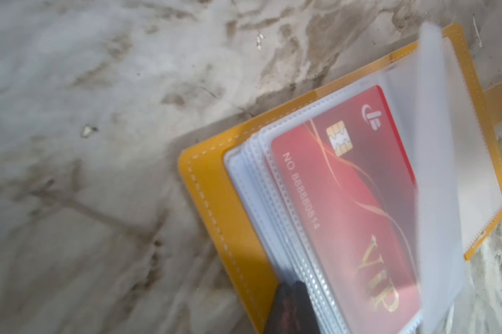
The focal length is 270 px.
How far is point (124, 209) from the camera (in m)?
0.08
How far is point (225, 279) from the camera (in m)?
0.09
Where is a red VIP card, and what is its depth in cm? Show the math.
Pixel: (342, 159)
Edge pixels: (323, 113), (409, 322)
Size in the image = sqrt((409 - 323)^2 + (322 - 113)^2) = 226 px
Actual size: about 8.5 cm
Depth = focal length * actual size / size in the image = 270 * 8.5 / 226 = 10.2 cm
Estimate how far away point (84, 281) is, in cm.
7.7
